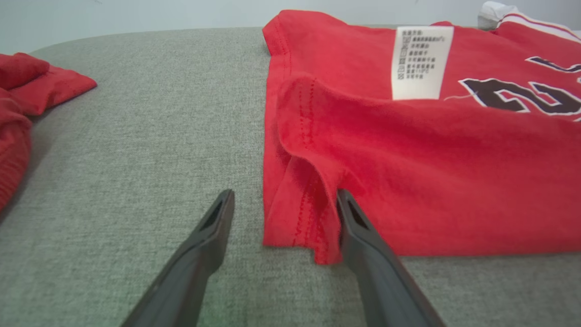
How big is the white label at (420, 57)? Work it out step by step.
Actual size: about 3.0 cm
Edge pixels: (415, 99), (425, 26)
Size in the image = sqrt((425 - 415)^2 + (99 - 26)^2) = 74 px
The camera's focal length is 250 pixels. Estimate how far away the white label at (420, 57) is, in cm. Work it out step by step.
Distance from the camera = focal length * actual size / size in the image = 250 * 3.0 / 74 = 10.1 cm
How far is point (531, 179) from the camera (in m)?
0.105
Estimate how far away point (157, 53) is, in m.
0.220
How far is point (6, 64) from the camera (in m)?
0.145
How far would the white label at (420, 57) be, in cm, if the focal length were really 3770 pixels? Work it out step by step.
Distance from the camera = focal length * actual size / size in the image = 3770 * 3.0 / 74 = 152.8 cm
